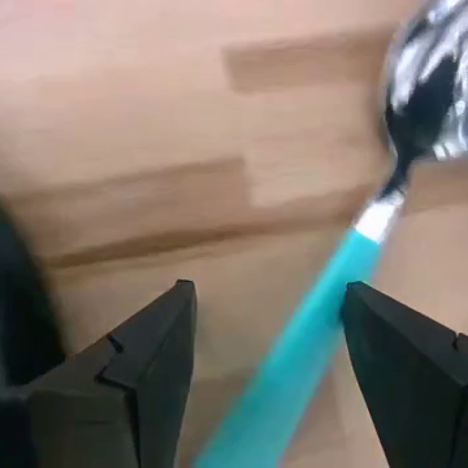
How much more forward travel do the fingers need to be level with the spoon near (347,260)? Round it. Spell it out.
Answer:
one centimetre
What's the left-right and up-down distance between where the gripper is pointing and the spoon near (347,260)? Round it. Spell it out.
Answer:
two centimetres right and one centimetre up
